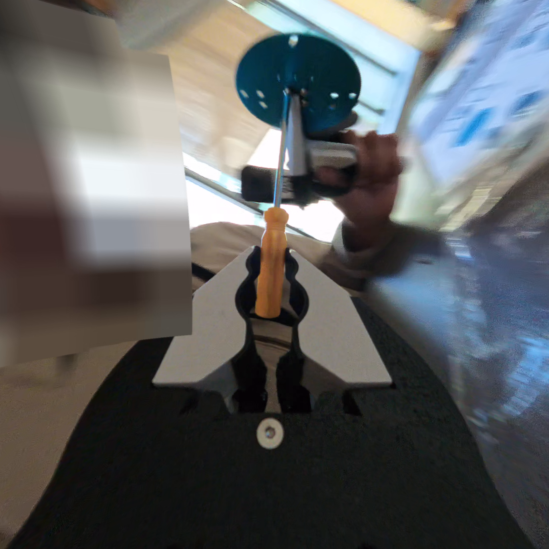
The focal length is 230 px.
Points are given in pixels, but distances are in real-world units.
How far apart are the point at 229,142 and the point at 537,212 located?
241.0 cm

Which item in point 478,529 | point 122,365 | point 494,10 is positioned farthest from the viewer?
point 494,10

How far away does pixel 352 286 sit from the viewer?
1.212 feet

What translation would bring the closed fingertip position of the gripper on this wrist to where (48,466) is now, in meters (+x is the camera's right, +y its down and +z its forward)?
(-0.176, 0.165, 0.028)

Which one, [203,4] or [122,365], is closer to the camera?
[122,365]

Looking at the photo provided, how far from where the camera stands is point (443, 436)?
0.052 meters

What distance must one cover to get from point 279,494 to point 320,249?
416 millimetres

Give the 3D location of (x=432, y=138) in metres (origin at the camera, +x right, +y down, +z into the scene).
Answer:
(0.224, -0.193, 0.326)

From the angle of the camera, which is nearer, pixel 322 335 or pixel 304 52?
pixel 322 335

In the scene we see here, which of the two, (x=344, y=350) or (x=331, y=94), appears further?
(x=331, y=94)

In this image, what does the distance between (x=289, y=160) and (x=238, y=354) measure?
177mm

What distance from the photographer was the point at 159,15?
2.344 metres

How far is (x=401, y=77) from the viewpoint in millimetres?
3481

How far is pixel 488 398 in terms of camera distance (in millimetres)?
118

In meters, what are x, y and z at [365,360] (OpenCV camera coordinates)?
(0.027, 0.026, 0.069)

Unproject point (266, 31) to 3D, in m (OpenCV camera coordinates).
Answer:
(-0.096, -2.980, 2.822)

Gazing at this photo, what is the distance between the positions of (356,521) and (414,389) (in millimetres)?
35

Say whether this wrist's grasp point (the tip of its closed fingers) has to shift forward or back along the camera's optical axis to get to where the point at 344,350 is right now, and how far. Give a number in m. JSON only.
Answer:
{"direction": "back", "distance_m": 0.080}

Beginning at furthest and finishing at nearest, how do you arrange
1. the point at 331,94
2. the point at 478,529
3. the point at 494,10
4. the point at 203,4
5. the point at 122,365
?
the point at 203,4 > the point at 494,10 > the point at 331,94 > the point at 122,365 > the point at 478,529

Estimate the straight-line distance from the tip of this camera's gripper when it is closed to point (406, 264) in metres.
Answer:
0.171

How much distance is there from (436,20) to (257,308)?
514.3cm

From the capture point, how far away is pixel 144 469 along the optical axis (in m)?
0.044

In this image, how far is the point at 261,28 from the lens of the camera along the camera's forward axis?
2804mm

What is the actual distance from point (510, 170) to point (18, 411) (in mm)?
445

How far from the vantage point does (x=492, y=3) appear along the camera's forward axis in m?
0.329

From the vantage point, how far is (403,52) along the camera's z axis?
343.6cm

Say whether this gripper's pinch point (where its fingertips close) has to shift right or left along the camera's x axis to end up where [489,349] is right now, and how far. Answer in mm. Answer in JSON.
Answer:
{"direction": "right", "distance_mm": 121}
